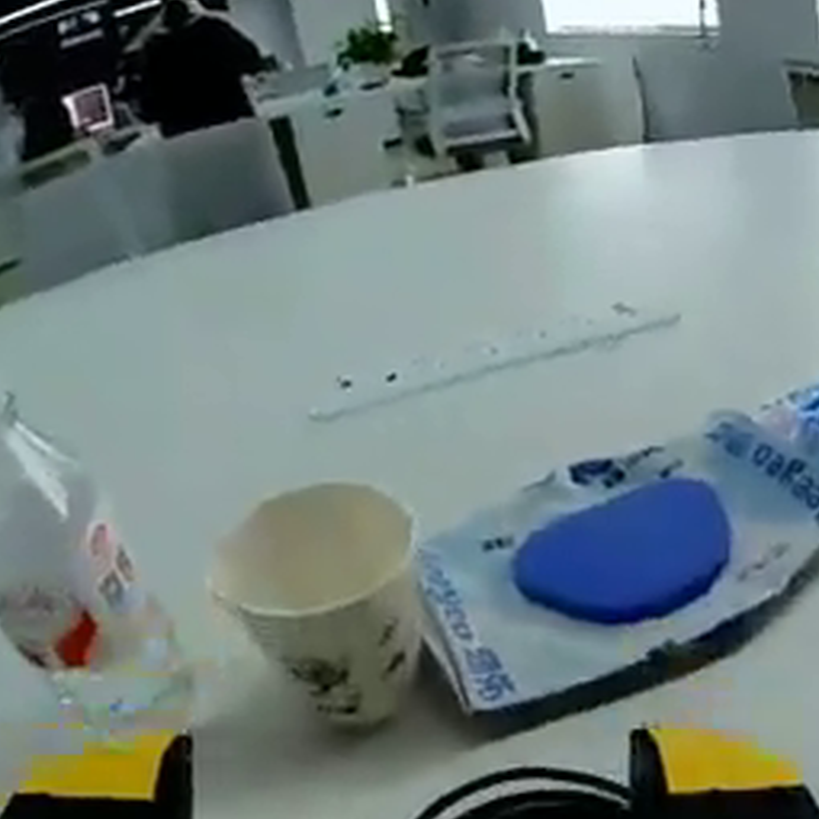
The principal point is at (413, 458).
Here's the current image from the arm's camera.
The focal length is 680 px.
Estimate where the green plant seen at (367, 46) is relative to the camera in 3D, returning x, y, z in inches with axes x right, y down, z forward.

[-9.3, -82.4, 125.6]

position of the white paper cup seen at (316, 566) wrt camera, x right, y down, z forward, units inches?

[-1.4, 1.9, 10.0]

